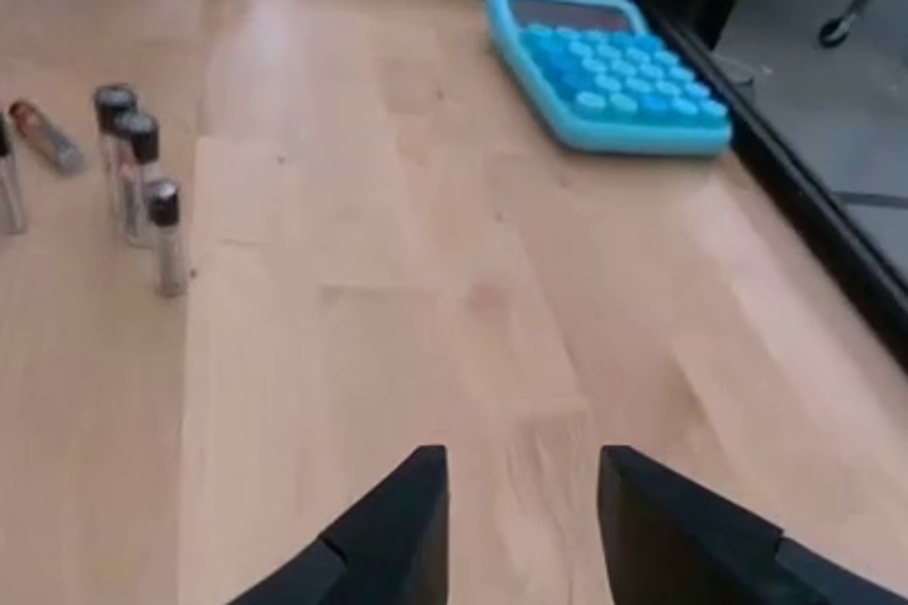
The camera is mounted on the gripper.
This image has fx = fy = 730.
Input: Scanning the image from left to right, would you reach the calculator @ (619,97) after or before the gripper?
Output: after
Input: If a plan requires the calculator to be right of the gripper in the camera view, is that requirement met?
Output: yes
